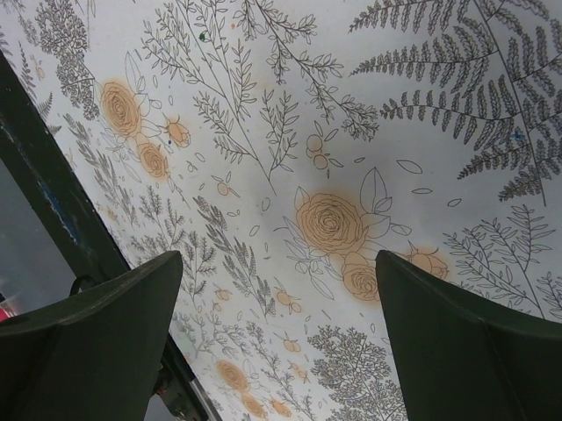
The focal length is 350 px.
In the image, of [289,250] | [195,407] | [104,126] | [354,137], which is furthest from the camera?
[195,407]

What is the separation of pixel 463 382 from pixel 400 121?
11.3 centimetres

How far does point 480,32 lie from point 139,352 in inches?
6.41

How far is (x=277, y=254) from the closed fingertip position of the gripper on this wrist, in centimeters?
8.4

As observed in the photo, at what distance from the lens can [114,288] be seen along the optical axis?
0.098 metres

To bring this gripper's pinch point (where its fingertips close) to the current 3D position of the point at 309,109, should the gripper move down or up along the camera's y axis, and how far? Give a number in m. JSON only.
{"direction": "up", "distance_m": 0.073}

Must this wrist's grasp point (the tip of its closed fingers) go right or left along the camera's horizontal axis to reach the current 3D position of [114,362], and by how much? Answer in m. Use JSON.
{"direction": "left", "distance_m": 0.042}

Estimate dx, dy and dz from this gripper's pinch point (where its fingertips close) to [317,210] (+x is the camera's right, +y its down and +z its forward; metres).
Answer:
(0.022, -0.021, 0.051)

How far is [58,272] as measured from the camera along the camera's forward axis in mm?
452

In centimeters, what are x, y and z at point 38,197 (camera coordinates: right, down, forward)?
(-27.2, -1.9, 38.1)

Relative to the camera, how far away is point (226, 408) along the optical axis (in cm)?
37.7

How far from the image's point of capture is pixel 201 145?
22.3 centimetres

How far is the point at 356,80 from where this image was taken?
0.157 m

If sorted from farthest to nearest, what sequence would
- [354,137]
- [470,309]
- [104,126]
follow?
[104,126] > [354,137] > [470,309]

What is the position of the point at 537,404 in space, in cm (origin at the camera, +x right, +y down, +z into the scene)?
(4.4, 3.3, 5.9)

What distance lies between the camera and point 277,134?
191 millimetres

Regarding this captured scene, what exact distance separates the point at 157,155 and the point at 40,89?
0.437 feet

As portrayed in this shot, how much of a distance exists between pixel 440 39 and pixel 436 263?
0.106 metres

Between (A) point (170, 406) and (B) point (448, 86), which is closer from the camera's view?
(B) point (448, 86)

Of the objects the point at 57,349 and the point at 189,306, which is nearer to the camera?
the point at 57,349

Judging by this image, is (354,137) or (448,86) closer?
(448,86)

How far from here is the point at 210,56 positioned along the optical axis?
190mm

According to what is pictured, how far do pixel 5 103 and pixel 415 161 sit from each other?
0.374 m

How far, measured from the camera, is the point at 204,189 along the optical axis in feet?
0.788

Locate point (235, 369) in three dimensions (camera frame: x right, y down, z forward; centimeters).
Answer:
(-4.4, 15.0, 33.0)

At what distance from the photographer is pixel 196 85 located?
0.670ft

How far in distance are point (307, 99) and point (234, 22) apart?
55mm
